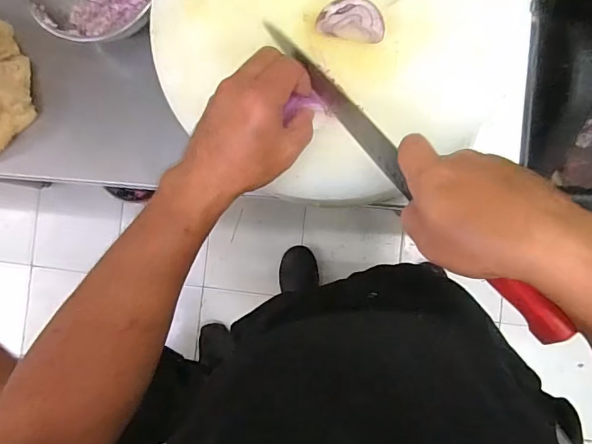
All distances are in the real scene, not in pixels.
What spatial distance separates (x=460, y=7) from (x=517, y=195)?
9.57 inches

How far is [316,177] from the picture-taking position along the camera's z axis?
43.7 centimetres

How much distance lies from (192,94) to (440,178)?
28.1 cm

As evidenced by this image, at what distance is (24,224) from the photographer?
1.604 m

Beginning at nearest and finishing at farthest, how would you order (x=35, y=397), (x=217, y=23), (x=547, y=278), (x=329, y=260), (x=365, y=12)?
1. (x=547, y=278)
2. (x=35, y=397)
3. (x=365, y=12)
4. (x=217, y=23)
5. (x=329, y=260)

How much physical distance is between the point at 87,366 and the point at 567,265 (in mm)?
305

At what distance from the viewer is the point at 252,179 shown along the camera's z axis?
1.202 feet

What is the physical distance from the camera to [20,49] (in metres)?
0.611

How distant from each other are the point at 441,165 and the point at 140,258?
0.225 meters

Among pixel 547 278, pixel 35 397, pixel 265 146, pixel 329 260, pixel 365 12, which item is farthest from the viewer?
pixel 329 260

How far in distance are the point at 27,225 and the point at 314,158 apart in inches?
60.18

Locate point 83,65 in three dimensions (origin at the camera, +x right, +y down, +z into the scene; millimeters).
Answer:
(-288, -212, 618)

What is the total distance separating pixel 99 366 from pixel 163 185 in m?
0.141

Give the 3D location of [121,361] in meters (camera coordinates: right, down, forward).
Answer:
(-0.122, 0.098, 0.314)

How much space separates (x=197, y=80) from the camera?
0.463 metres

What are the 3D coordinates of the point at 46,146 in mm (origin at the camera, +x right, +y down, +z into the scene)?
(-339, -103, 618)

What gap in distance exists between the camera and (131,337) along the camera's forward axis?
0.318m

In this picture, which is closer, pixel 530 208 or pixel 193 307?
pixel 530 208

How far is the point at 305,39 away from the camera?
0.452 meters

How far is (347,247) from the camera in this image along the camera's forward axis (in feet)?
4.347

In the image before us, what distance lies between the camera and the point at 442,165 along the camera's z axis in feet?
0.990

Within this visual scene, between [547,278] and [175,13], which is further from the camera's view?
[175,13]

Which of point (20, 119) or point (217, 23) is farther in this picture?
point (20, 119)
